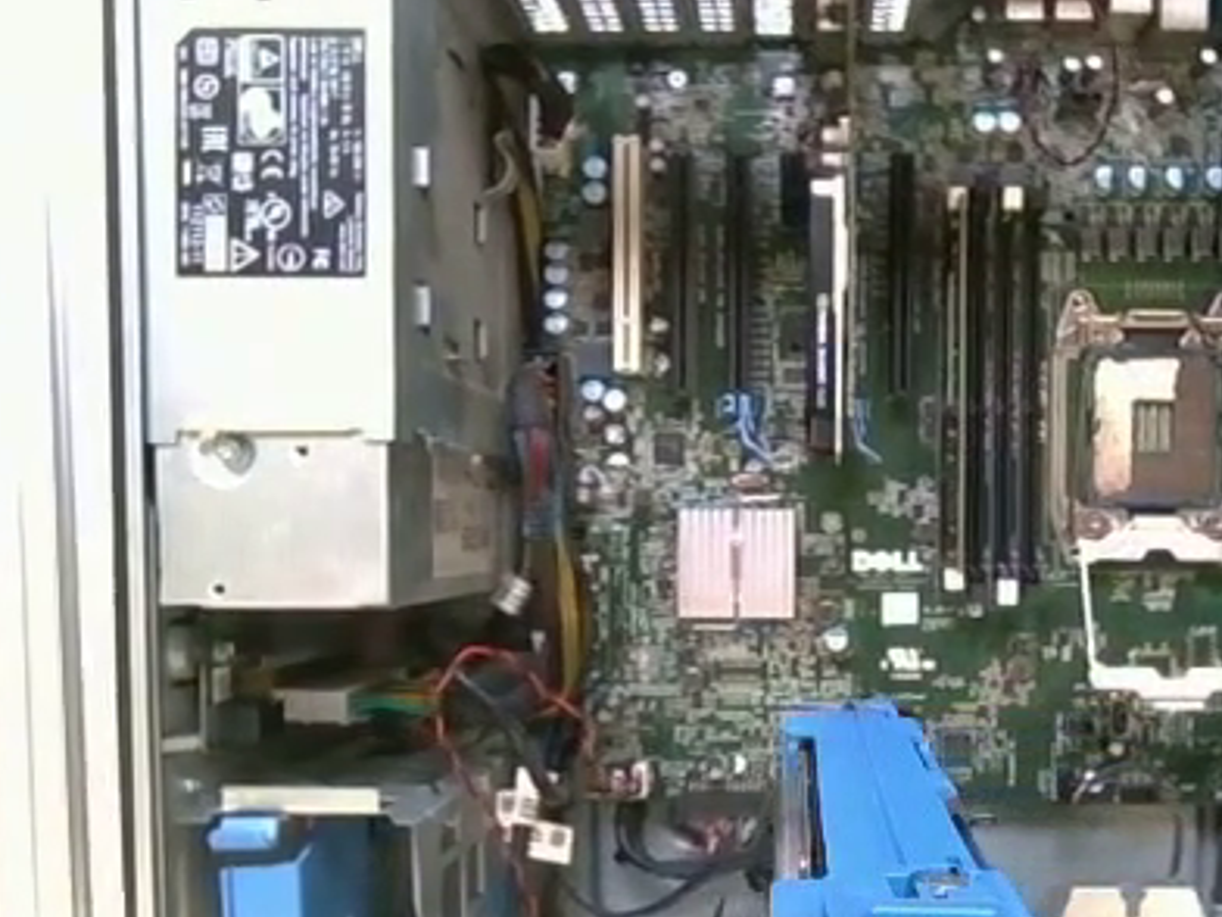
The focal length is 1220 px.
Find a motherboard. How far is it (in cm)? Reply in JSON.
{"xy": [977, 382], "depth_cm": 45.8}
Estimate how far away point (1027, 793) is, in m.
0.471
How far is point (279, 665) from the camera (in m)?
0.383
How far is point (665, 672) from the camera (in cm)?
46.8
